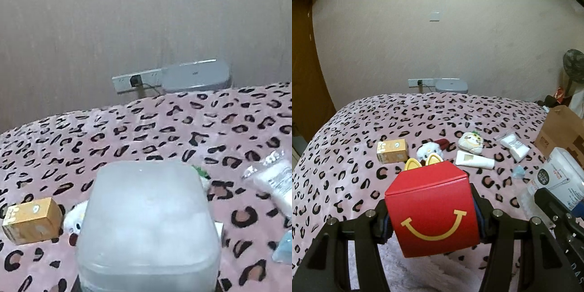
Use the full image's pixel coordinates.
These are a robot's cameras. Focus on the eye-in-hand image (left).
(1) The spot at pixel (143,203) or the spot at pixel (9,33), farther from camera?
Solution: spot at pixel (9,33)
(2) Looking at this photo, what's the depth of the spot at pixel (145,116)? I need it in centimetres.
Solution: 71.5
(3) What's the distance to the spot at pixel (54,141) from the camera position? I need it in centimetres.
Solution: 73.4
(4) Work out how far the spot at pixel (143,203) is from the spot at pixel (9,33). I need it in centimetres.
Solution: 163.4
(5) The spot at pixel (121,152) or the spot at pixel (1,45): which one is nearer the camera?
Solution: spot at pixel (121,152)
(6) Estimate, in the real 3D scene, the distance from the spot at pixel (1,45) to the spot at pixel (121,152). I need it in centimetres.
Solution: 128.7
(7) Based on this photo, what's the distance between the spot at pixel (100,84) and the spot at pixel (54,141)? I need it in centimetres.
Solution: 82.3
